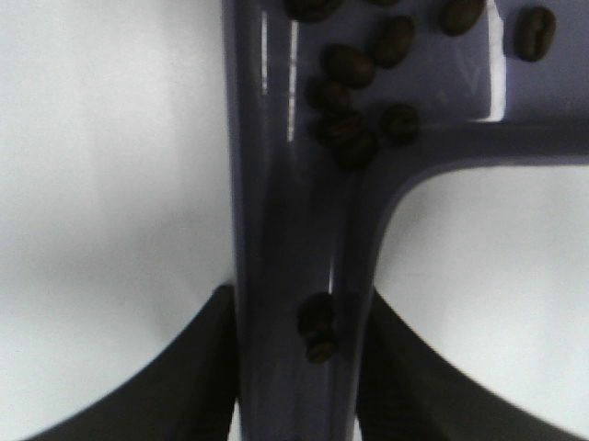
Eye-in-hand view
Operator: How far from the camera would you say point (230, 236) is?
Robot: 0.113m.
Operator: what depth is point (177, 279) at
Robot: 0.115m.
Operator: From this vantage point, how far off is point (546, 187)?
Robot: 0.112m.
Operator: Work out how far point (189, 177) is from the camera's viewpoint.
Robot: 0.104m.
